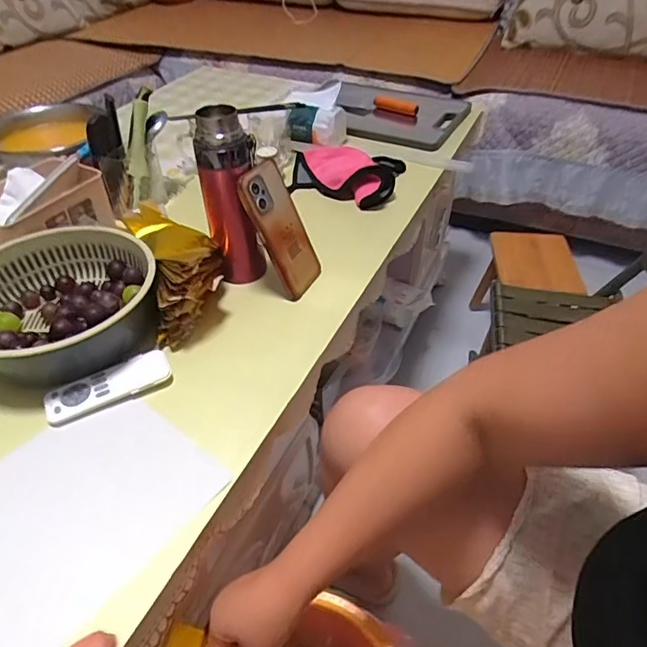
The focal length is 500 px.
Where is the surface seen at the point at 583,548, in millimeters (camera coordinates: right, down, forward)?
(230, 199, 444)

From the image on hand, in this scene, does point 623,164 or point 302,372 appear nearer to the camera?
point 302,372

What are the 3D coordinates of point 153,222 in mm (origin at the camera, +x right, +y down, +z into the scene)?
(-223, -132, 654)

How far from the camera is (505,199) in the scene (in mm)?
1475

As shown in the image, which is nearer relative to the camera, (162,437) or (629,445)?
(629,445)

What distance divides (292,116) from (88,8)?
67.19 inches

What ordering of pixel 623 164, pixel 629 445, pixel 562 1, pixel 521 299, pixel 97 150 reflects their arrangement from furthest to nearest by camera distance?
pixel 562 1 > pixel 623 164 > pixel 521 299 > pixel 97 150 > pixel 629 445

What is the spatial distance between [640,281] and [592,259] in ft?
2.132

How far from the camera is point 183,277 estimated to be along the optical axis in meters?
0.537

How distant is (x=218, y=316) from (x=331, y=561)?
32.4 centimetres

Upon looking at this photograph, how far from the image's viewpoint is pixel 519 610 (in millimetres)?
467

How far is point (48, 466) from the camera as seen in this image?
47.8 centimetres

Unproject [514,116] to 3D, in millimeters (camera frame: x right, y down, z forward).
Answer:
(521, -567, 1368)

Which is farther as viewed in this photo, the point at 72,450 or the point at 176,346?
the point at 176,346

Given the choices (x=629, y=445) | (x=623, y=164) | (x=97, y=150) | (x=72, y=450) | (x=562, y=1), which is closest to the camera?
(x=629, y=445)

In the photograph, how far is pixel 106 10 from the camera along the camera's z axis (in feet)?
6.814

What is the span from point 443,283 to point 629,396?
4.039 ft

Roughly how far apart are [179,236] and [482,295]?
0.925 meters

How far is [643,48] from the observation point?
63.16 inches

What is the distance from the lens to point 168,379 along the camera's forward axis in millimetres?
545

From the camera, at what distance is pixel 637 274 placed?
99.2 cm

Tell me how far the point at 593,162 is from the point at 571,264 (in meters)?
0.375

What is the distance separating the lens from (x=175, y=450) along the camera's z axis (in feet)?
1.648
